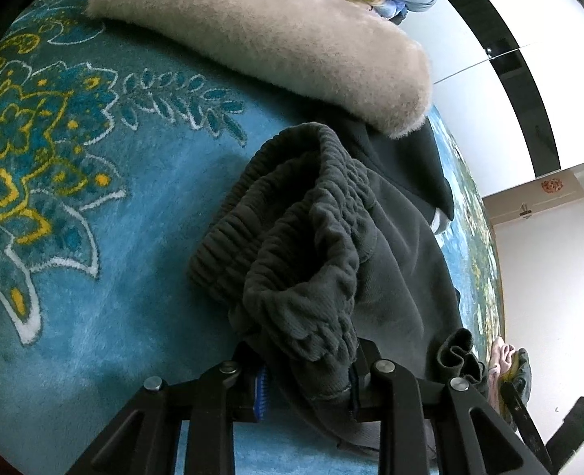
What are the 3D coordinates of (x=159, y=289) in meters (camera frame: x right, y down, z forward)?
(-0.061, 0.023, 0.102)

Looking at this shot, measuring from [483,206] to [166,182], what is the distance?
1.750m

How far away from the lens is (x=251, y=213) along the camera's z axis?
0.103m

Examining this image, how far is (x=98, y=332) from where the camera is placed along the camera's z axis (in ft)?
0.253

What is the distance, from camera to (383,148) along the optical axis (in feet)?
0.729

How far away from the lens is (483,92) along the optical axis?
1118 millimetres

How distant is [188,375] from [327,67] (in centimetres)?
22.6

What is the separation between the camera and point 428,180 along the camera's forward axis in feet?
0.763

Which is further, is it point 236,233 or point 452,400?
point 236,233

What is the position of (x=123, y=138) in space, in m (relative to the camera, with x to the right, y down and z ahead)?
(-0.092, -0.056, 0.106)

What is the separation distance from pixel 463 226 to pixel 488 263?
1.380 ft

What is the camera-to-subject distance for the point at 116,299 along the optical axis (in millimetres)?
87

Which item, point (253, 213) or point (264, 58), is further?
point (264, 58)

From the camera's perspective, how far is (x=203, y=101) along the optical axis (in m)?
0.147

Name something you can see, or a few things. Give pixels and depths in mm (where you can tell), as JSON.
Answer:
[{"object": "blue patterned blanket", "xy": [101, 228], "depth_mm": 91}, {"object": "pink garment", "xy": [503, 352], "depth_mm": 547}, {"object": "beige fluffy garment", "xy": [285, 52]}]

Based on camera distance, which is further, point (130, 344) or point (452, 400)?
point (130, 344)

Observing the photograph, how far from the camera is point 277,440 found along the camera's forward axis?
10.9 cm
